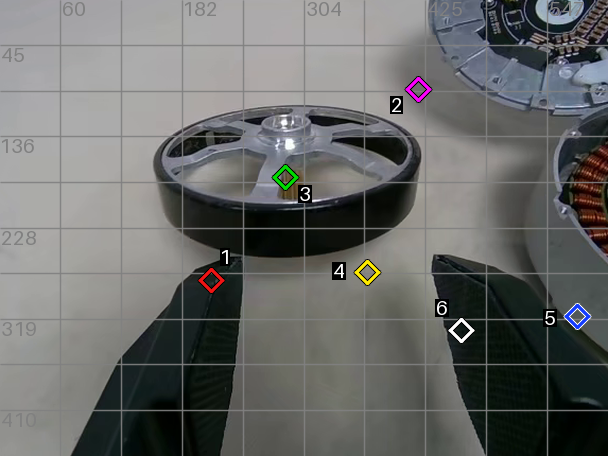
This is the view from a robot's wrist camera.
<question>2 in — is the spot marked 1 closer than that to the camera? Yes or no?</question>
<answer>No</answer>
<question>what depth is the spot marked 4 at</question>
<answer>It's roughly 5.0 in from the lens.</answer>
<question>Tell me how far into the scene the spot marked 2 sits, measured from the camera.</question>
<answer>Approximately 7.3 in.</answer>
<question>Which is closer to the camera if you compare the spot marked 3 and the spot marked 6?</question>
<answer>The spot marked 6 is nearer.</answer>
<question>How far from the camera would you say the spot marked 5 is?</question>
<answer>The depth is 4.2 in.</answer>
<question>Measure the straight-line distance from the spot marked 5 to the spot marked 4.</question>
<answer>That's roughly 2.1 in.</answer>
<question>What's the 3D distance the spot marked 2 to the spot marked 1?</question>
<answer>approx 5.6 in</answer>
